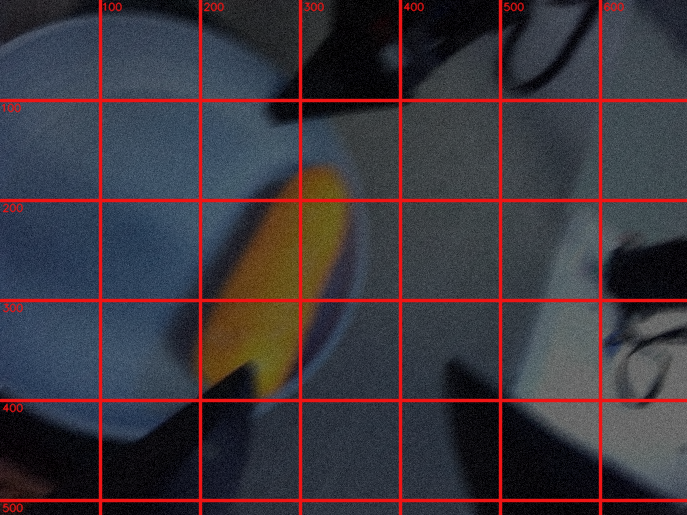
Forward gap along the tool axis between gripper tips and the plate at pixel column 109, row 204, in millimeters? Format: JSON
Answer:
{"value_mm": 149}
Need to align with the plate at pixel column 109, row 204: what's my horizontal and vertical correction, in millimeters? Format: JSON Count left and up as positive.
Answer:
{"left_mm": 130, "up_mm": 7}
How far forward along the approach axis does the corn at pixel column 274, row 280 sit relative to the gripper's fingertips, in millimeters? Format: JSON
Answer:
{"value_mm": 133}
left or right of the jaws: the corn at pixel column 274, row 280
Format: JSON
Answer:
{"value": "left"}
